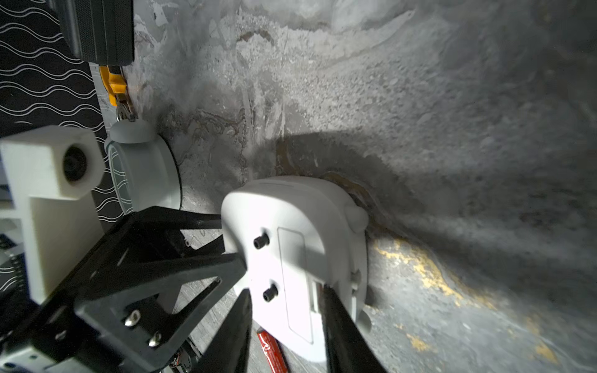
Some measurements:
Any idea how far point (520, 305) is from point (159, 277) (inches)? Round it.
About 7 inches
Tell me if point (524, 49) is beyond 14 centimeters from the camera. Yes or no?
No
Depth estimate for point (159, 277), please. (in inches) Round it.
About 5 inches
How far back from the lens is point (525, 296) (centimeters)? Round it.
About 8 centimeters
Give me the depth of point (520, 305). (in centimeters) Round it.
About 8 centimeters
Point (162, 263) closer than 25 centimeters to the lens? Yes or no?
Yes
